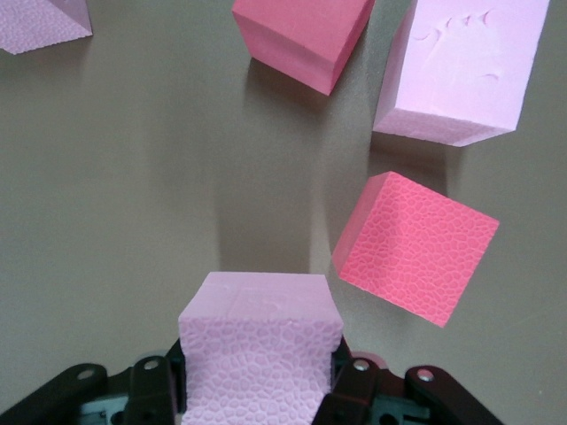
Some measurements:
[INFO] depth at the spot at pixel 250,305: 13.5 centimeters
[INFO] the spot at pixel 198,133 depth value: 23.5 centimeters
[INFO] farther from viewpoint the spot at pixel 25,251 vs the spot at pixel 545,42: The spot at pixel 25,251
